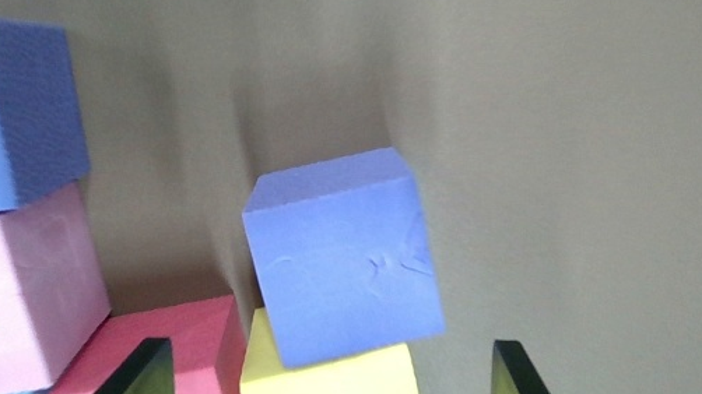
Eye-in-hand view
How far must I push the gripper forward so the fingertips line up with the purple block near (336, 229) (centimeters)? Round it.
1 cm
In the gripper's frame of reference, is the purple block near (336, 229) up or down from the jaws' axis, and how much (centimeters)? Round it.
up 4 cm
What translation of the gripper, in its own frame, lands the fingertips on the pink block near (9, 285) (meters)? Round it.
left 0.11 m, up 0.02 m and forward 0.02 m
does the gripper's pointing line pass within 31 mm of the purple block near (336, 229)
no
